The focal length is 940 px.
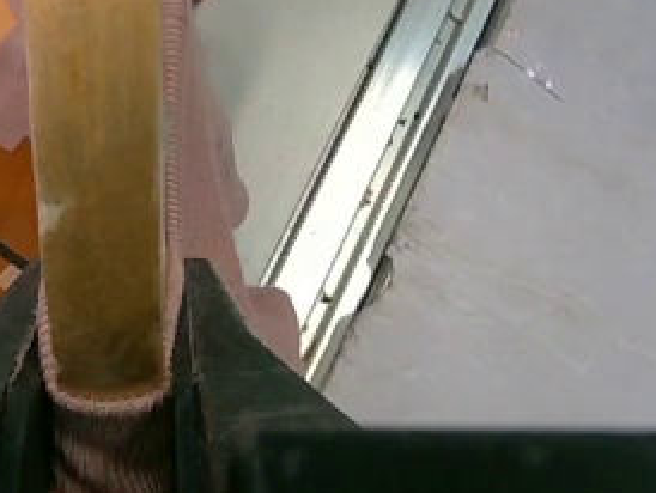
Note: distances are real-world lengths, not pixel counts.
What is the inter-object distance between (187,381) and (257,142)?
0.334 metres

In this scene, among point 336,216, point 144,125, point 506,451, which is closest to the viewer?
point 506,451

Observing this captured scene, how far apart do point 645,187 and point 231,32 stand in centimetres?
20.3

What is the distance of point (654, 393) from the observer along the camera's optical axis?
447 mm

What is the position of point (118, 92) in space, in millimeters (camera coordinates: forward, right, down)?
(86, -20, -14)

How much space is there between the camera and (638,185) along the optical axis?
1.507 ft

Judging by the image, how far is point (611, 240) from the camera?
0.452 m

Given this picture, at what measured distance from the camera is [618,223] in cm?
45.4

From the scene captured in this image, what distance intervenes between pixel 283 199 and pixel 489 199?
0.307 ft

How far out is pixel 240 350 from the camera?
10.4cm

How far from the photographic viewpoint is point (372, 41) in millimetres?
440

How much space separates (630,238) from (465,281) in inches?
3.20

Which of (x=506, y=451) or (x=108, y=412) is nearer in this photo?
(x=506, y=451)

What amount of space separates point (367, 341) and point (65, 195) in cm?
33.7

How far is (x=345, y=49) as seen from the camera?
43.7 cm

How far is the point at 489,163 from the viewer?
0.443 meters

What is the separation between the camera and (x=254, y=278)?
41.4 centimetres

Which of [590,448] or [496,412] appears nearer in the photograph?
[590,448]

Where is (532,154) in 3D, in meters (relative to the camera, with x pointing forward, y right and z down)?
(0.449, 0.091, -0.043)

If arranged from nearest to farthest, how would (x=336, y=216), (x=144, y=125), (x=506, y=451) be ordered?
1. (x=506, y=451)
2. (x=144, y=125)
3. (x=336, y=216)

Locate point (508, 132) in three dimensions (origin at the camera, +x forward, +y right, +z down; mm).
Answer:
(447, 81, -53)

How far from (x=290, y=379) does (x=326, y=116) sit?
0.343 metres
